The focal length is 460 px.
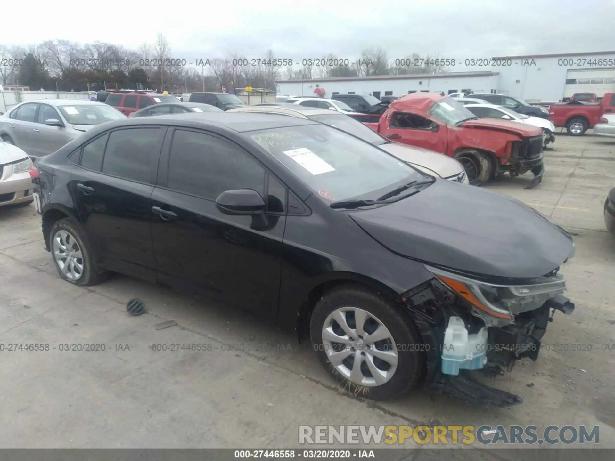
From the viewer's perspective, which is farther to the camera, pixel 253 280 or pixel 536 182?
pixel 536 182

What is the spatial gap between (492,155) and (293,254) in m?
7.29

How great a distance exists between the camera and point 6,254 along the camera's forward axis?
5492 mm

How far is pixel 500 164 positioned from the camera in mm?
8977

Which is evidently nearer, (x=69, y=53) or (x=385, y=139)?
(x=385, y=139)

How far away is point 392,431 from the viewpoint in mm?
2668

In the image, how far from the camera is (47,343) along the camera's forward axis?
359 centimetres

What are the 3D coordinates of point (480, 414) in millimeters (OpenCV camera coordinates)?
(1058, 1124, 2805)

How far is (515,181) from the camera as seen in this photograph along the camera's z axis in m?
10.1

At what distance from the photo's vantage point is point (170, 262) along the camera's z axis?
11.9ft

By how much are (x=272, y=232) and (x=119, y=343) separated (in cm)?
163

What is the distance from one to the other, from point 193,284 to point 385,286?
64.3 inches

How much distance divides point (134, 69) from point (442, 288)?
4690cm

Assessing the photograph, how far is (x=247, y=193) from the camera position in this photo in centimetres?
293

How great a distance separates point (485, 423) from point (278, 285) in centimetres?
151

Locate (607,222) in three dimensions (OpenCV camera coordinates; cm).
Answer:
(346, -9, 530)

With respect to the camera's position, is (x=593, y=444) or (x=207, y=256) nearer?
(x=593, y=444)

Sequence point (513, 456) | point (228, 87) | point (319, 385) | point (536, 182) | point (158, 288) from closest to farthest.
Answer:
point (513, 456) < point (319, 385) < point (158, 288) < point (536, 182) < point (228, 87)

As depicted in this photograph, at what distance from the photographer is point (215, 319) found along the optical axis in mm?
3961

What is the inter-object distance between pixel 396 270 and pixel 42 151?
32.2ft

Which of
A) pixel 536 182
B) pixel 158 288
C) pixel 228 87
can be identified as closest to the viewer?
pixel 158 288

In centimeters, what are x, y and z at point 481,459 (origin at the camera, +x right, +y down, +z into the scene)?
(94, 124, 247)

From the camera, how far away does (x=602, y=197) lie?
330 inches
